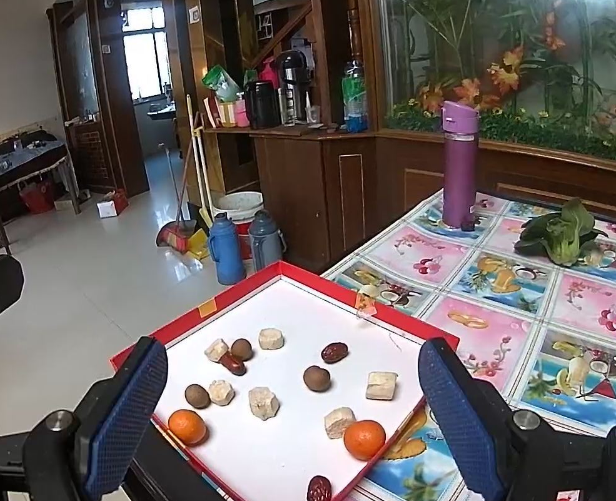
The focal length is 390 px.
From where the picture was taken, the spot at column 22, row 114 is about 361.5 cm away.
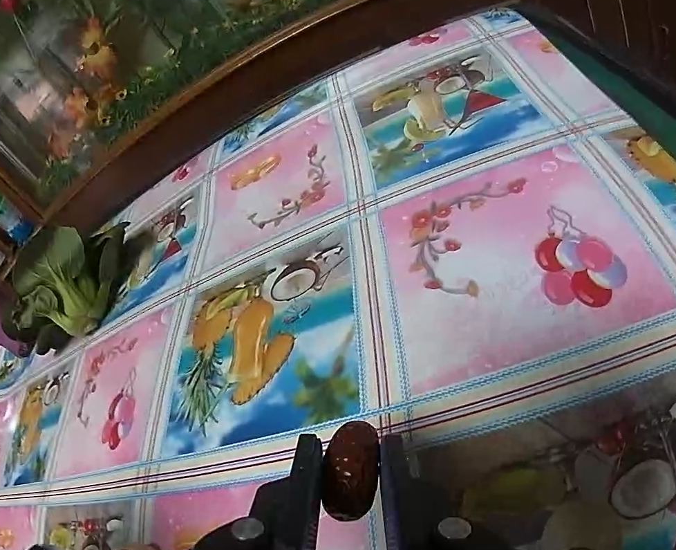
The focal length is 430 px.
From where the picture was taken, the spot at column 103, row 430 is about 25.6 cm away.
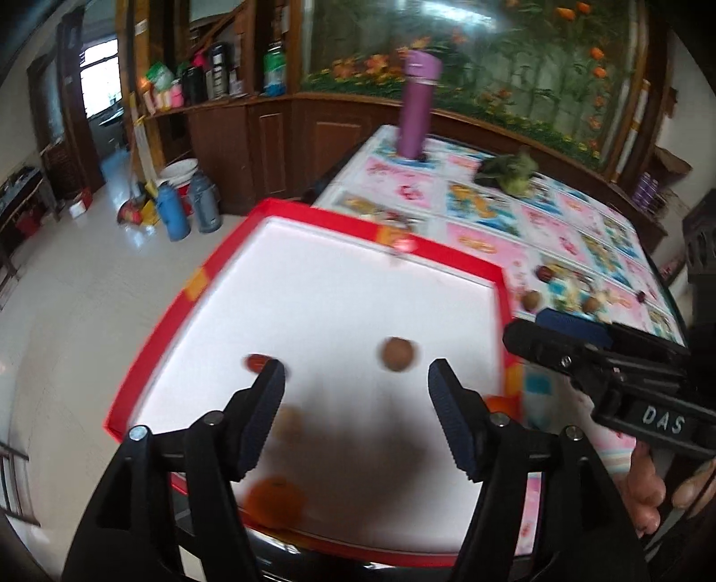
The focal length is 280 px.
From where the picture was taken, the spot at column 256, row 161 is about 129.8 cm away.
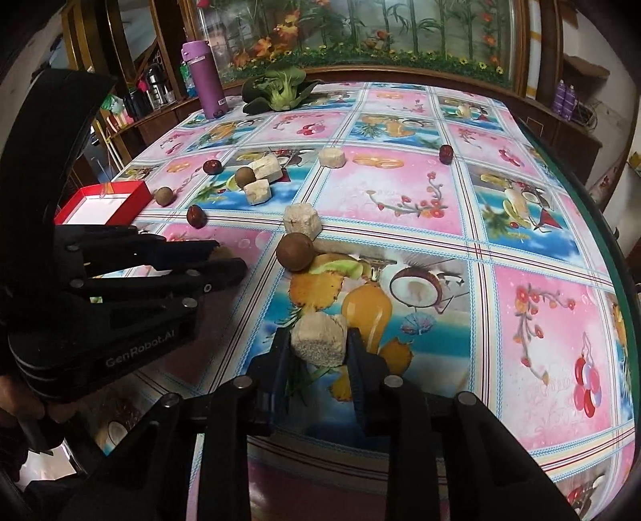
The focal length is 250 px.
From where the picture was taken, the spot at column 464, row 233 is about 16.5 cm away.
